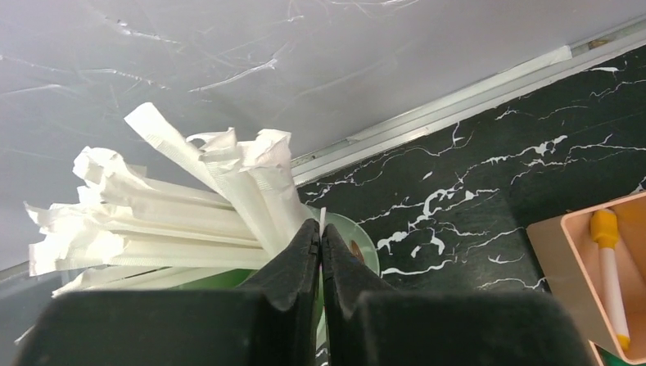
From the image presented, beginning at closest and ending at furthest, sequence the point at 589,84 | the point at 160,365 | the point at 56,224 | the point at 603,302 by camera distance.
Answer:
the point at 160,365
the point at 56,224
the point at 603,302
the point at 589,84

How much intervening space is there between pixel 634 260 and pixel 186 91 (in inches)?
13.36

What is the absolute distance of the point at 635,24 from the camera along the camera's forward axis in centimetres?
30.8

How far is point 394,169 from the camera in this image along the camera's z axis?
33.2 centimetres

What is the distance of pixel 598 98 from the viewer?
28.9 centimetres

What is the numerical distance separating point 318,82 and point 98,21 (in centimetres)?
14.4

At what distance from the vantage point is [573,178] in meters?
0.284

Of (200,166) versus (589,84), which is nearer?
(200,166)

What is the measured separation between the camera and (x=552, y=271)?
25.5cm

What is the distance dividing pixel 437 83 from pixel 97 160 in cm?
27.9

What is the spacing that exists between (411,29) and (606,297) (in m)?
0.213

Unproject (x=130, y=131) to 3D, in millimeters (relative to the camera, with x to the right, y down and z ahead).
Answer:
(-137, -37, 252)

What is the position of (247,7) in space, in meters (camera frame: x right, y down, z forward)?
(-0.038, -0.089, 0.181)

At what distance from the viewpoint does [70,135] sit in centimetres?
23.5

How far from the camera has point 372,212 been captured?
0.330 m

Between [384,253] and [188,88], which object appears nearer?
[188,88]

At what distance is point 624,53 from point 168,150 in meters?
0.356

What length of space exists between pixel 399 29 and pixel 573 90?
0.173 m

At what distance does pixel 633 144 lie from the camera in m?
0.275

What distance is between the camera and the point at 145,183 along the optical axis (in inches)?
6.01

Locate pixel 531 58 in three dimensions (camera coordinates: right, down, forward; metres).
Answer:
(0.196, -0.116, 0.328)

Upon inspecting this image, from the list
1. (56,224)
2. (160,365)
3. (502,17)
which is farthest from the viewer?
(502,17)

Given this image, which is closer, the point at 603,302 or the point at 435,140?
the point at 603,302
